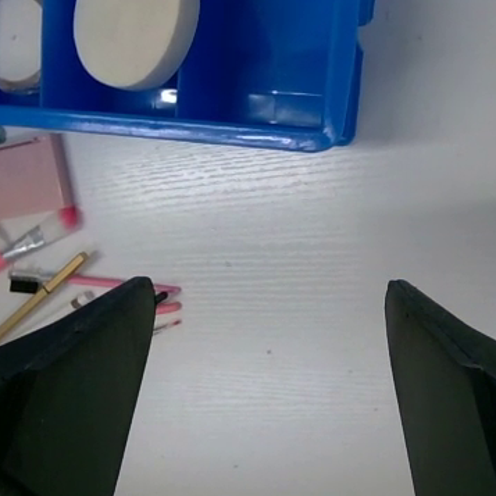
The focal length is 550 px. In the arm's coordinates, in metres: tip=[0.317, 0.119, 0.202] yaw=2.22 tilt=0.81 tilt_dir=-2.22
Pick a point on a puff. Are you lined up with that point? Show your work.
Puff: pixel (136, 7)
Where the gripper would land if lowered vertically: (366, 223)
Error right in the image: about -0.109 m
Error up in the image: about 0.115 m
Image right, in the arm's axes = (cos(yaw), sin(yaw)) = (cos(2.22), sin(2.22)) = (-0.605, 0.797)
Image up, in the arm's axes = (-sin(yaw), cos(yaw)) = (-0.797, -0.605)
Move = error right * image right + error up * image up = -0.109 * (-0.605, 0.797) + 0.115 * (-0.797, -0.605) = (-0.026, -0.156) m
Goal = tip + move = (0.317, 0.119) + (-0.026, -0.156) = (0.291, -0.037) m
Length of the move = sqrt((-0.026)^2 + (-0.156)^2) = 0.158 m
Lined up (within 0.02 m)? 0.158 >= 0.02, so no
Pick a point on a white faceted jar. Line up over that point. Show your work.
White faceted jar: pixel (10, 35)
Where the gripper would land if lowered vertically: (366, 223)
Error right in the image: about -0.216 m
Error up in the image: about 0.115 m
Image right, in the arm's axes = (cos(yaw), sin(yaw)) = (cos(2.22), sin(2.22)) = (-0.605, 0.797)
Image up, in the arm's axes = (-sin(yaw), cos(yaw)) = (-0.797, -0.605)
Move = error right * image right + error up * image up = -0.216 * (-0.605, 0.797) + 0.115 * (-0.797, -0.605) = (0.039, -0.242) m
Goal = tip + move = (0.317, 0.119) + (0.039, -0.242) = (0.356, -0.123) m
Length of the move = sqrt(0.039^2 + (-0.242)^2) = 0.245 m
Lined up already (within 0.02 m)? 0.245 >= 0.02, so no
